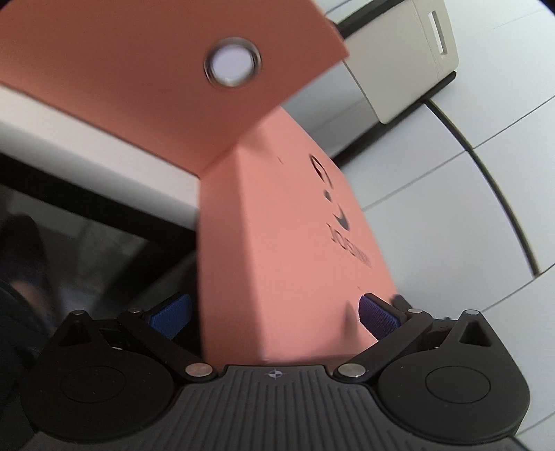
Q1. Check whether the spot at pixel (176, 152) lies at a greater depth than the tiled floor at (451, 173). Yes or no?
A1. no

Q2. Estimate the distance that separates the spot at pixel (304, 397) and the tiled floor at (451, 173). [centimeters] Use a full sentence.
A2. The spot at pixel (304, 397) and the tiled floor at (451, 173) sit about 65.1 cm from each other.

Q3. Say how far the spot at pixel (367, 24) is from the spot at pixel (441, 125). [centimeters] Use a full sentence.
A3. From the spot at pixel (367, 24) to the spot at pixel (441, 125) it is 34.4 cm.

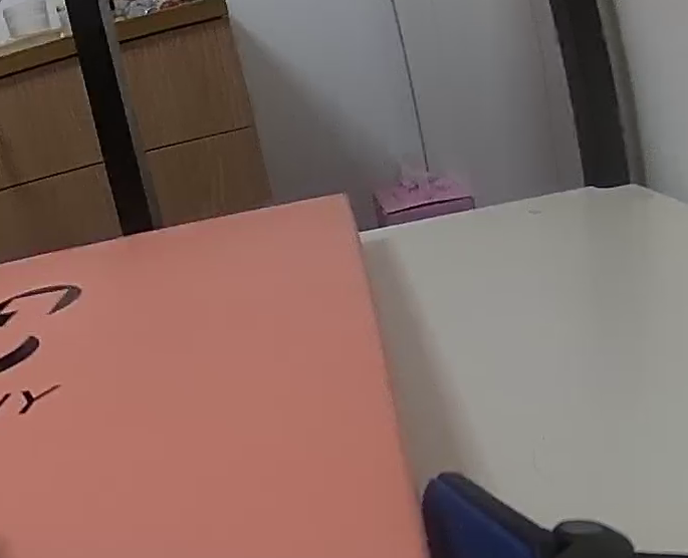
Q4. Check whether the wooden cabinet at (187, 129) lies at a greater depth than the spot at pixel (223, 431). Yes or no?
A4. yes

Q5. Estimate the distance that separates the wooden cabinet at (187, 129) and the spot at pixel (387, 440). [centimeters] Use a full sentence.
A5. The wooden cabinet at (187, 129) and the spot at pixel (387, 440) sit about 82.7 cm from each other.

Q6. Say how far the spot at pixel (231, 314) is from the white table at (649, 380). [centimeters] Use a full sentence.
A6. From the spot at pixel (231, 314) to the white table at (649, 380) it is 13.9 cm.

